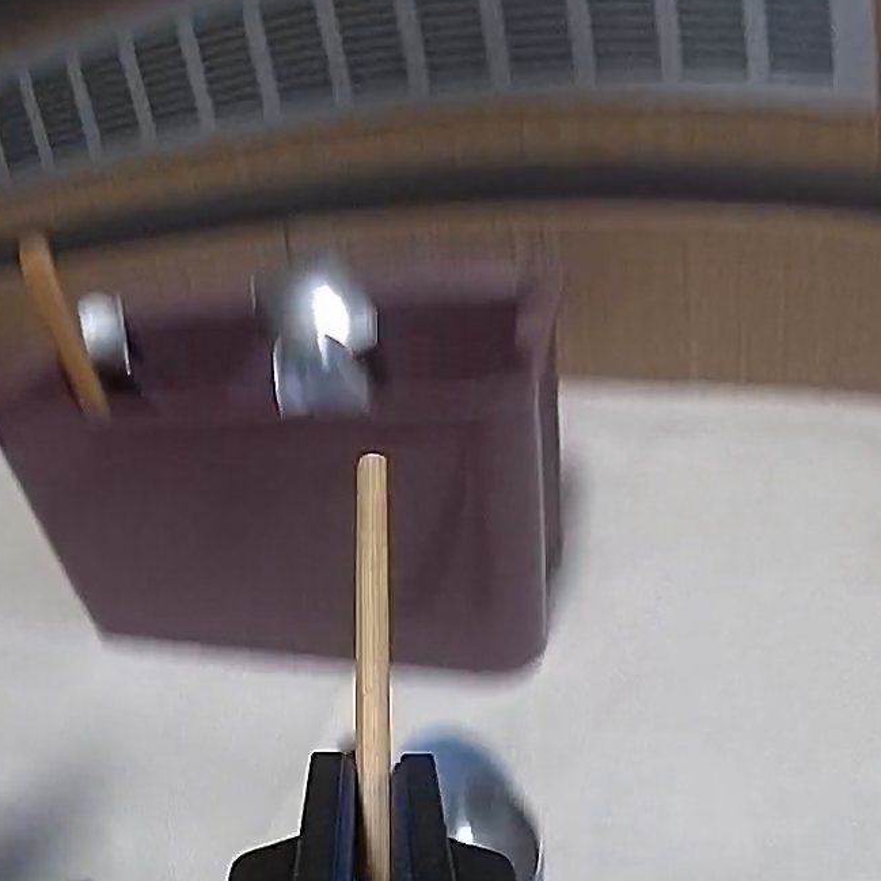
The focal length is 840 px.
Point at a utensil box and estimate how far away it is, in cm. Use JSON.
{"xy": [293, 513], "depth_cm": 24.6}
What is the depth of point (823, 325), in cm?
33.6
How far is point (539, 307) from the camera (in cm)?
23.8
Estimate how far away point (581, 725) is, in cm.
24.8
